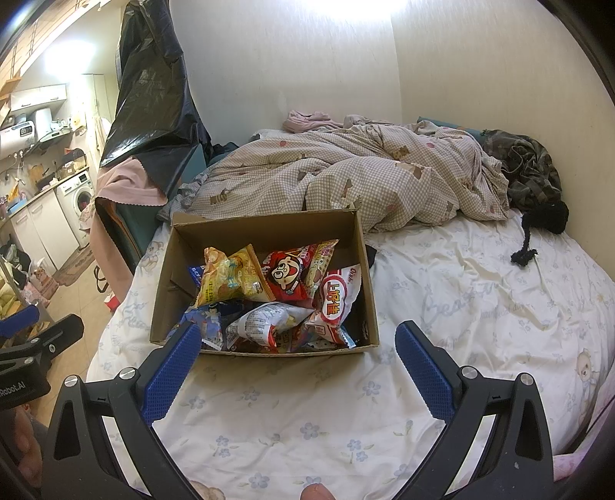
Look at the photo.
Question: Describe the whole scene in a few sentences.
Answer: A bed with a white floral sheet fills most of the view, with an open box of shiny packets on it and a crumpled checked cover behind. Dark clothing lies on the bed to the right, and black plastic sheeting hangs on the left. Beyond it is a cluttered area with white cabinets and a washing machine.

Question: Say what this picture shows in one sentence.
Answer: An open cardboard box of colourful snack packets sits on a bed, in front of a gripper's two fingers.

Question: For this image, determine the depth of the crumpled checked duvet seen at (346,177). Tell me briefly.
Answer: Estimated at 52.9 centimetres.

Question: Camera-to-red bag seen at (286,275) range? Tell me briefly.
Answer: 30.3 centimetres or so.

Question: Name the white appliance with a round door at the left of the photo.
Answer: A washing machine

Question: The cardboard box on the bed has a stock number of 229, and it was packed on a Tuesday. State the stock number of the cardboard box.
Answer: The cardboard box's stock number is 229.

